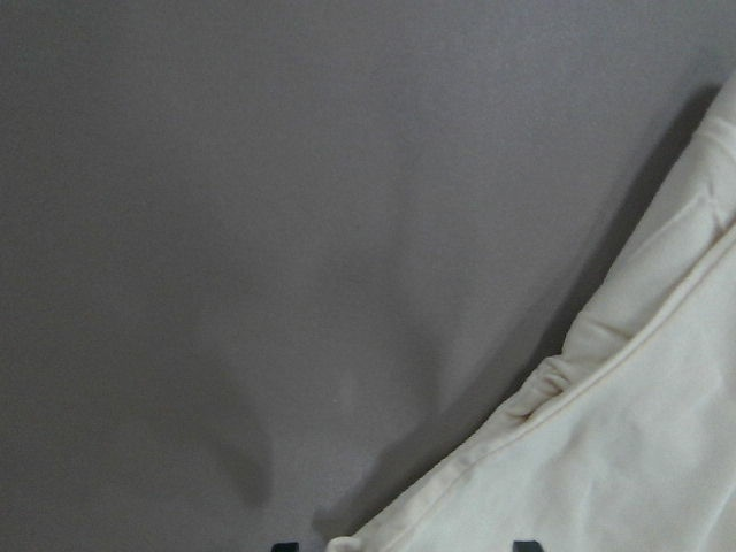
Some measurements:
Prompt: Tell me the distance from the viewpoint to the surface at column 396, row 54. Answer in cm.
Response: 16.9 cm, roughly.

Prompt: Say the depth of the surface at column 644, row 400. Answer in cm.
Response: The camera is 17.3 cm from the surface at column 644, row 400.

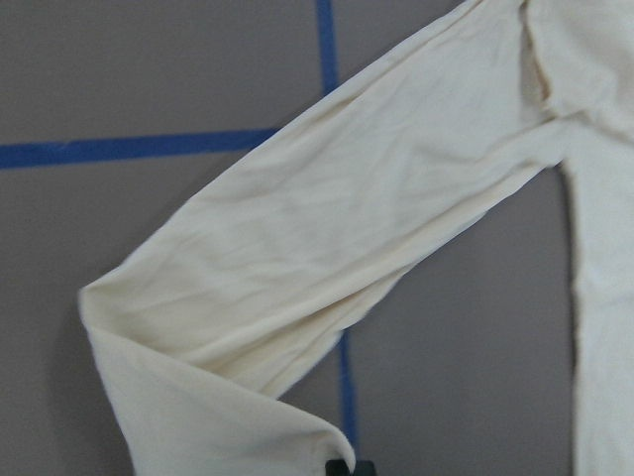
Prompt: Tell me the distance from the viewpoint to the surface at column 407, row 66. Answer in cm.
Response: 25.9 cm, roughly.

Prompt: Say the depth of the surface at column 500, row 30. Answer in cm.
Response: The camera is 28.7 cm from the surface at column 500, row 30.

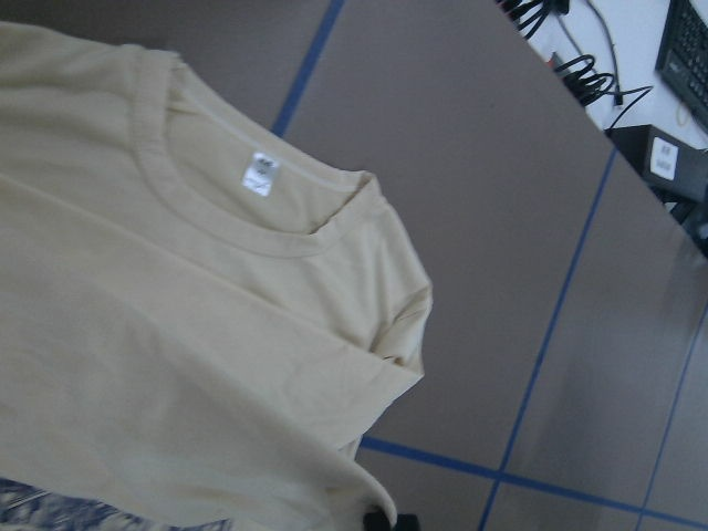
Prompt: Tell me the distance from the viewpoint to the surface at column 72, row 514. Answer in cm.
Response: 30.6 cm, roughly.

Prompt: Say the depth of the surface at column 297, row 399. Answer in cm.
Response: The camera is 39.2 cm from the surface at column 297, row 399.

